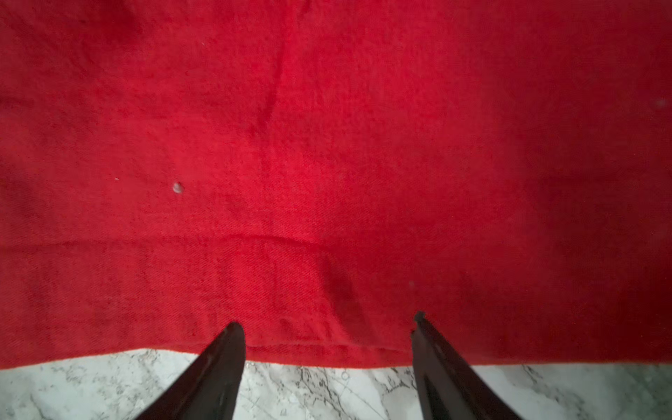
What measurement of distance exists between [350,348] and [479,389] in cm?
9.9

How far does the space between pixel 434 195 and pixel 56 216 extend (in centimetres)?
21.9

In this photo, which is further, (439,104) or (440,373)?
(439,104)

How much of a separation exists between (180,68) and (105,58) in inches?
1.72

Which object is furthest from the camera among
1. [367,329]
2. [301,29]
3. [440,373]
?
[367,329]

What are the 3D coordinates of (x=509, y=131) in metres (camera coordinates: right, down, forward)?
(0.096, -0.036, 0.124)

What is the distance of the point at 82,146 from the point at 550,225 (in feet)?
0.876

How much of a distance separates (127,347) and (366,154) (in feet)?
0.616

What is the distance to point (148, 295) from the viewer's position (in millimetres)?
144

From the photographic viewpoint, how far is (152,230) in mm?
141

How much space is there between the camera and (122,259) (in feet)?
0.471

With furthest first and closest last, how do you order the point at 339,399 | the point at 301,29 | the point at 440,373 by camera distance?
the point at 339,399, the point at 301,29, the point at 440,373

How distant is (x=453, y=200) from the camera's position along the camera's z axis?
0.126 meters

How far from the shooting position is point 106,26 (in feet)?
0.420

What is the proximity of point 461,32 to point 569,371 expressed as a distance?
213 mm

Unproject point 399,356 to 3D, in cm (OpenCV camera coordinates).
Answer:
(4.5, 9.0, 14.9)

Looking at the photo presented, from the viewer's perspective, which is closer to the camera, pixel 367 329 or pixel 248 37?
pixel 248 37

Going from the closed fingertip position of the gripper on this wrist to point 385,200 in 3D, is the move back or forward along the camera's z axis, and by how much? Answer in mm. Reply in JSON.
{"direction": "forward", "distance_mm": 33}

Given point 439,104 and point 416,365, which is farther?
point 439,104

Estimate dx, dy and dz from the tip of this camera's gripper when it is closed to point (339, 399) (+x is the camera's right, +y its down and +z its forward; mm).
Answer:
(7, 78, 71)

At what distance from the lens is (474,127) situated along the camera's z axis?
0.407 ft

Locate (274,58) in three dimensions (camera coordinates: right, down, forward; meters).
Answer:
(-0.028, -0.071, 0.123)

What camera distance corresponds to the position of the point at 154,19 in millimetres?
126

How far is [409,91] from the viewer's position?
0.402 ft

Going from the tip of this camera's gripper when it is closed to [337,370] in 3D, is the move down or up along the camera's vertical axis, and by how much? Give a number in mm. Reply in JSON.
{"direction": "down", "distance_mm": 58}

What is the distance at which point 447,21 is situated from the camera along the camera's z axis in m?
0.120

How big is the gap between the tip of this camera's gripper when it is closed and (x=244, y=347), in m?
0.034
